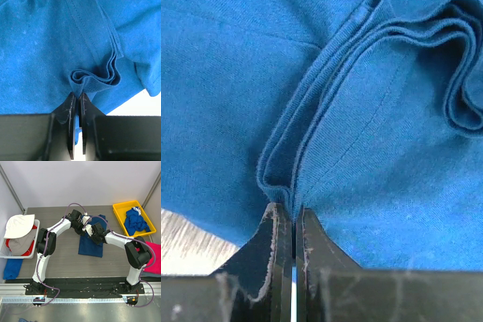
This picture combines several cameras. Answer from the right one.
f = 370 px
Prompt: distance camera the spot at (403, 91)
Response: 15.4 cm

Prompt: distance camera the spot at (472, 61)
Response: 15.1 cm

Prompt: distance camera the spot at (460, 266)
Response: 19.1 cm

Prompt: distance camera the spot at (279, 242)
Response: 10.0 cm

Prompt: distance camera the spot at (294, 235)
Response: 10.9 cm

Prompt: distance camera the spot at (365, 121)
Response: 14.8 cm

